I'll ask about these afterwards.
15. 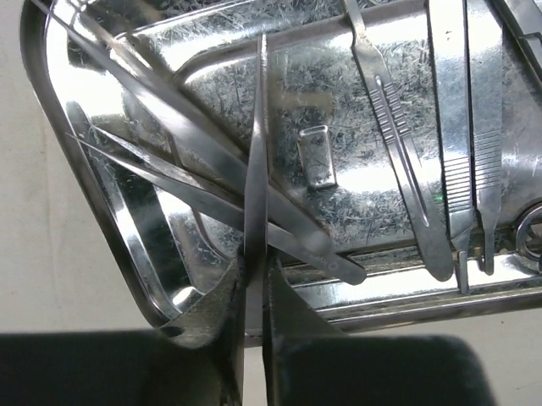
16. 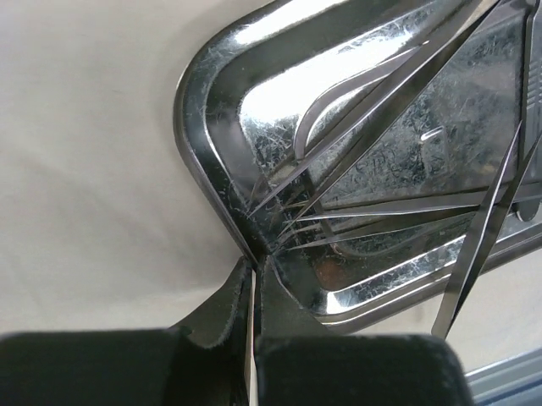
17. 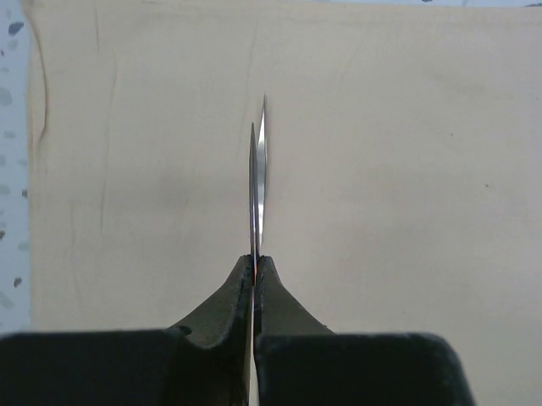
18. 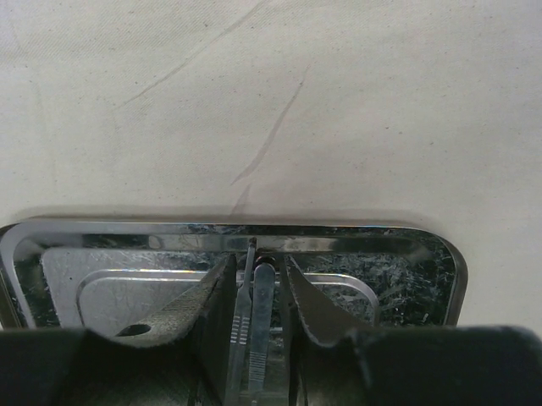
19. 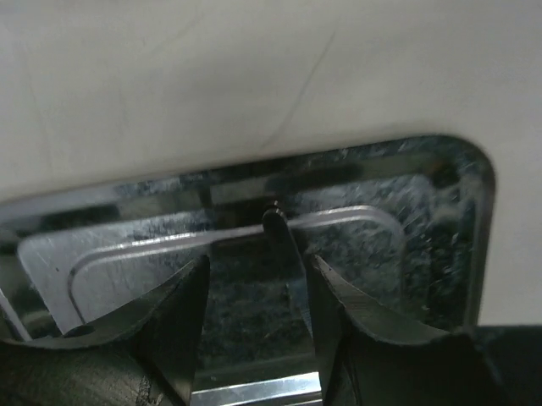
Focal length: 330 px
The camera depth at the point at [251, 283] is 169 millimeters.
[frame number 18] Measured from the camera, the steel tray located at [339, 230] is 160 millimeters away.
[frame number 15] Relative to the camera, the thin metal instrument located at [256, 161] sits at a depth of 125 millimeters.
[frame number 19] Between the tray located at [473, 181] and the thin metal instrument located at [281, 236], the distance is 93 millimeters.
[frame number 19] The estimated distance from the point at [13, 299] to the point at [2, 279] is 13 millimeters.
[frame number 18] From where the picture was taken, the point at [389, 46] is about 130 millimeters away.
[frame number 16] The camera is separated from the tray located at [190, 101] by 115 millimeters.
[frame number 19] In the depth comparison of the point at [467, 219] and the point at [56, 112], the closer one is the point at [56, 112].
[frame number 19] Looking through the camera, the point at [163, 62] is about 124 millimeters away.
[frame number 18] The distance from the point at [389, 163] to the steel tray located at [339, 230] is 39 millimeters.
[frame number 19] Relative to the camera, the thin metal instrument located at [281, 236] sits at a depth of 158 millimeters.
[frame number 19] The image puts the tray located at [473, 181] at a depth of 152 millimeters.
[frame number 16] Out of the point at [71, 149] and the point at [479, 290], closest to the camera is the point at [71, 149].
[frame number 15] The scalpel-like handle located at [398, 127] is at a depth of 124 millimeters.
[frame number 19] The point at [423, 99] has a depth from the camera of 136 millimeters.
